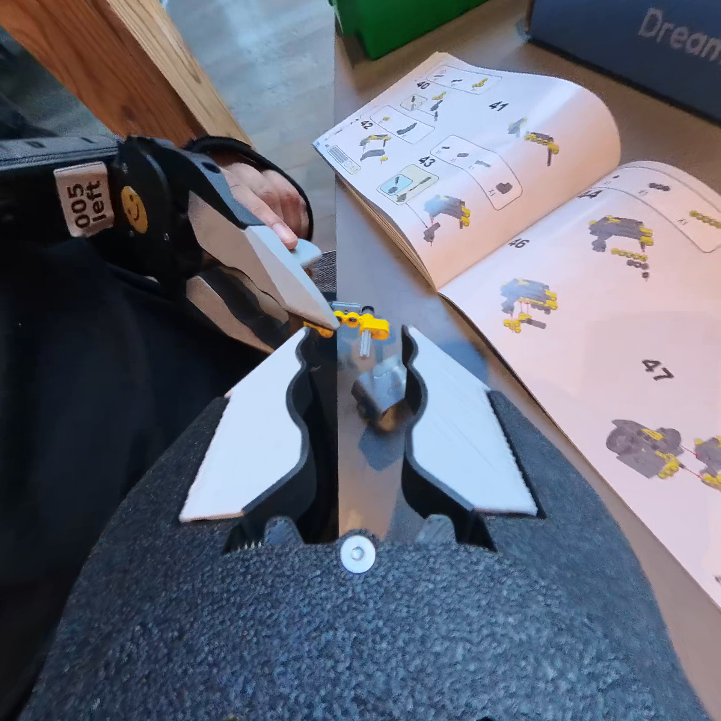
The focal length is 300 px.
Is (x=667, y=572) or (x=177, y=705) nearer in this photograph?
(x=177, y=705)

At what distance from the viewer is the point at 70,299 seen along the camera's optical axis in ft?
0.559

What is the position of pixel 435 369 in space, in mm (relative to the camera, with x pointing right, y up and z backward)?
(26, -3, -106)

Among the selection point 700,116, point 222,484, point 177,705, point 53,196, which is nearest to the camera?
point 177,705

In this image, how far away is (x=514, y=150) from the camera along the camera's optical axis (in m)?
0.170

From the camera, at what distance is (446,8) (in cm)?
25.3

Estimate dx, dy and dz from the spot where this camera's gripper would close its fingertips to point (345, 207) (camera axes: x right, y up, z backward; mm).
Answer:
(-11, 103, -79)

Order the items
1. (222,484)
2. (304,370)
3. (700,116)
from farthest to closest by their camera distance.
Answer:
(700,116) → (304,370) → (222,484)

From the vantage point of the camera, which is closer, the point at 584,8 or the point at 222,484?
the point at 222,484

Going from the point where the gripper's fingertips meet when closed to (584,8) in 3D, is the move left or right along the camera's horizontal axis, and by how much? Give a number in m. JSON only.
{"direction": "right", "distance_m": 0.138}

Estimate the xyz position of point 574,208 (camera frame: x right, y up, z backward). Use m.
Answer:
(0.119, 0.084, -0.168)

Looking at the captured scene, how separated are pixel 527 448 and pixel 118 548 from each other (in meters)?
0.090

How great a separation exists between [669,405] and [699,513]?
4.4 cm

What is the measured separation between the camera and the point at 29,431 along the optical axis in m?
0.137

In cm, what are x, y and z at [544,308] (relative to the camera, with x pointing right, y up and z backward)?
(9.3, 2.6, -15.3)

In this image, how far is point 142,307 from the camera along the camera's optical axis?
0.208 meters

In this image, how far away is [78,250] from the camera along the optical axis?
187 mm

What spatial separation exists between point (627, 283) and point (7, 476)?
0.292 m

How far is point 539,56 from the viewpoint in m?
0.221

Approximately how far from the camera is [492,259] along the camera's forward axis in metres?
0.176

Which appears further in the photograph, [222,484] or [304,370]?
[304,370]

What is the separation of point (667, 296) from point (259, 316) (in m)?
0.210

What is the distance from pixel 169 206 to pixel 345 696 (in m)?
0.201

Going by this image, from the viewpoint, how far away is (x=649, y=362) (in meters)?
0.141

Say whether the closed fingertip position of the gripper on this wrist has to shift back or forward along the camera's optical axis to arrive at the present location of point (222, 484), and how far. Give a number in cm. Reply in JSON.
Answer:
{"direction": "back", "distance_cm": 8.6}

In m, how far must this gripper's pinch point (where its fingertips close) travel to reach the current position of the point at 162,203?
0.127

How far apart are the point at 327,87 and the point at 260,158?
1.675 metres
